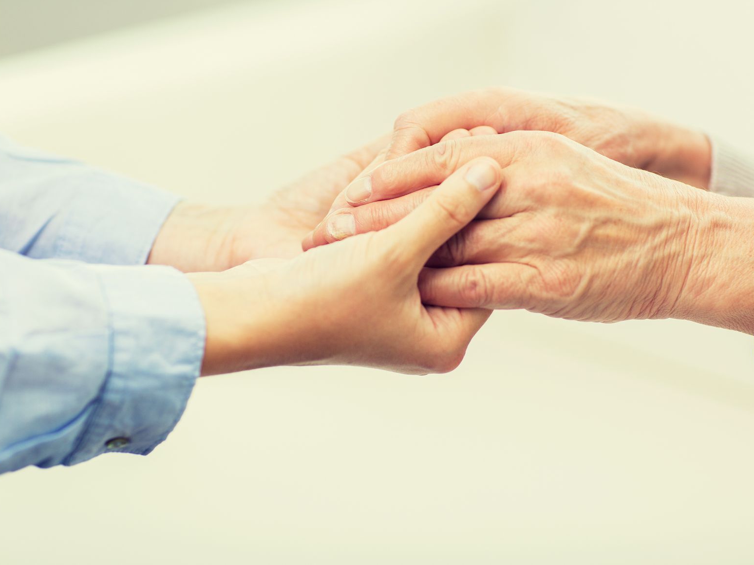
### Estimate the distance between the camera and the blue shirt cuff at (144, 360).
54.8 centimeters

